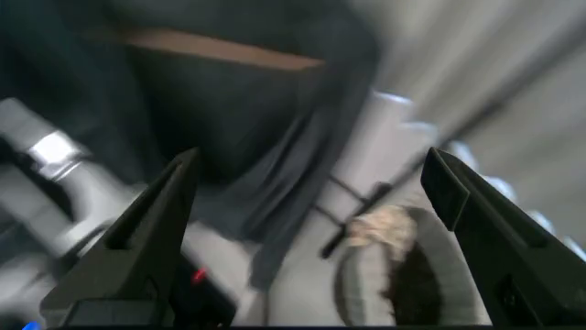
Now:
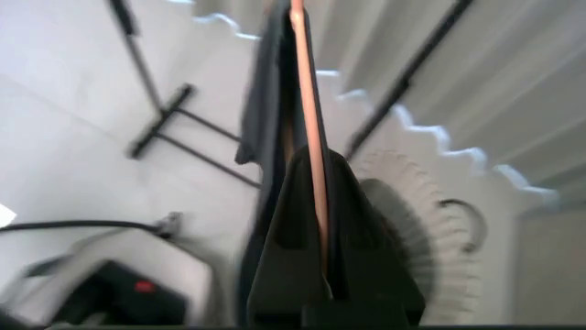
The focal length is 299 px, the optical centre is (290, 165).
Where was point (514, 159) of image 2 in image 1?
out of view
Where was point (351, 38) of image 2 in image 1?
[430, 67]
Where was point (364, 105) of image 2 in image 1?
[428, 139]
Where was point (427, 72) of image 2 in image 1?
[507, 117]
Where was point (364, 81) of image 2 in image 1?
[434, 113]
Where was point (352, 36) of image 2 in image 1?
[433, 64]
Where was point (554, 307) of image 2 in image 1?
out of view
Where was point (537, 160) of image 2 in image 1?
out of view
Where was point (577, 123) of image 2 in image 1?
out of view
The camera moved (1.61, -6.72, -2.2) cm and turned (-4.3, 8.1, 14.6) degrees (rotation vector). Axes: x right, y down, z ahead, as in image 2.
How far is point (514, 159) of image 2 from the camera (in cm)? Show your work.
Same point in image 1: out of view, so can't triangulate
Depth ≈ 132.6 cm
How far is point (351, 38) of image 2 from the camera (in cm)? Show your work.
Same point in image 1: (430, 67)
Lens distortion: small
Corrected for the turn = (430, 67) rotated by (4.3, -8.1, -14.6) degrees = (354, 20)
Shift in y = 20 - 38 = -18 px
Pixels from centre = 20 - 165 = -145 px
Depth = (focal length * move down - pixels from centre * move ahead) / shift = (299 * (-6.72) - (-145) * (-2.2)) / (-18) = (-2009.28 - 319) / (-18) = -2328.28 / (-18) = 129.3 cm
